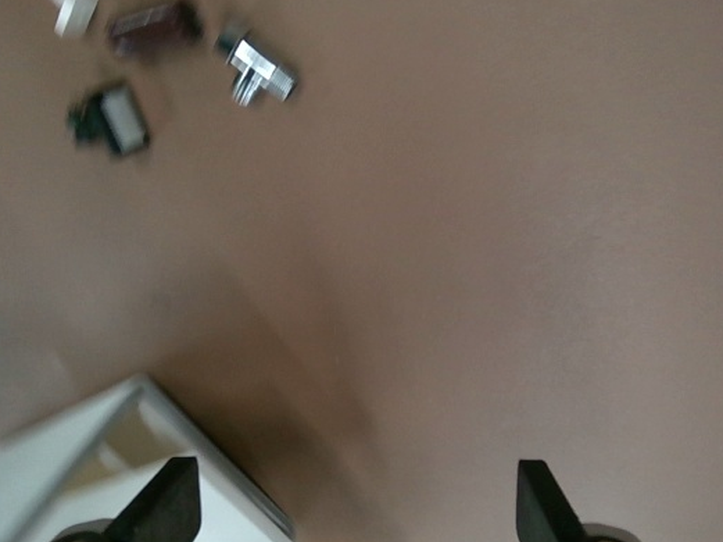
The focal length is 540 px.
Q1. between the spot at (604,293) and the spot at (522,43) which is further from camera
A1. spot at (604,293)

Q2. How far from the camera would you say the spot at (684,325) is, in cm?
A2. 40.0

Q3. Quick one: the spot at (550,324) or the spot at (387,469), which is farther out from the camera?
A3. spot at (387,469)

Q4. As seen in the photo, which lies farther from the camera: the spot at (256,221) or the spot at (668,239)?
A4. spot at (256,221)

